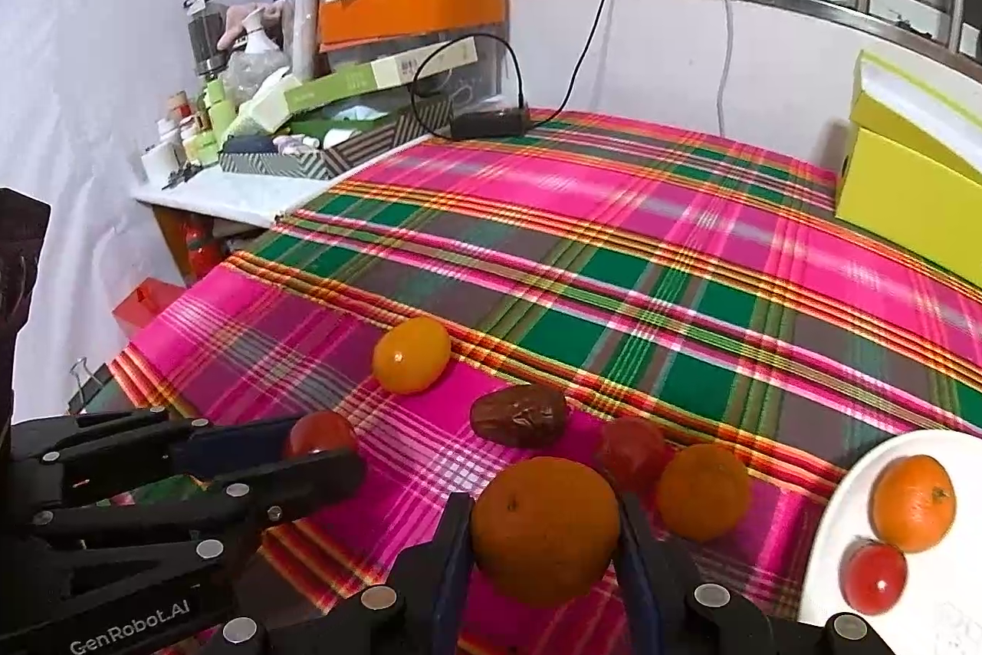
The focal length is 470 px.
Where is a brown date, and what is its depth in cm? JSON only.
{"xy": [520, 416], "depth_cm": 18.8}
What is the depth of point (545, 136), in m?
0.495
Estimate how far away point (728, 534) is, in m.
0.168
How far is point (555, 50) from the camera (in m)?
0.617
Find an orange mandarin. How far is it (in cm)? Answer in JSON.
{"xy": [546, 529], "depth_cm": 9.7}
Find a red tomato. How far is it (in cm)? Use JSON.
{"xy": [874, 577], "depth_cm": 12.6}
